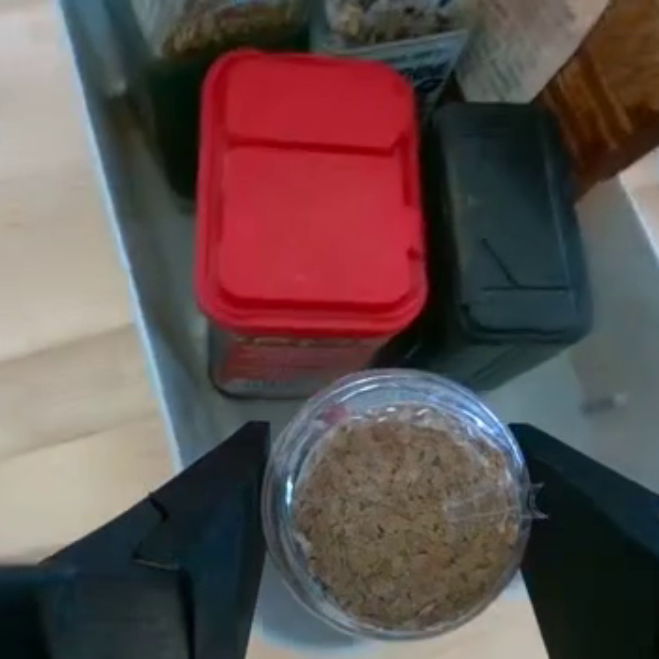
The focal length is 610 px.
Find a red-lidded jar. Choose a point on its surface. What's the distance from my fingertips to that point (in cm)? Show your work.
Where the fingertips would meet: pixel (384, 450), depth ≈ 11.0 cm
Red-lidded jar: pixel (308, 188), depth ≈ 12.7 cm
Forward = object depth - fingertip depth = 12.7 - 11.0 = 1.7 cm
Right of the fingertips ≈ -1.4 cm
Down from the fingertips ≈ -5.2 cm
Distance = sqrt(forward^2 + right^2 + down^2) = sqrt(1.7^2 + (-1.4)^2 + (-5.2)^2) = 5.6 cm
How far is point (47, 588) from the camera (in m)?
0.04
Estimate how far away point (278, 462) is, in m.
0.09
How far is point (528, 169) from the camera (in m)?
0.14
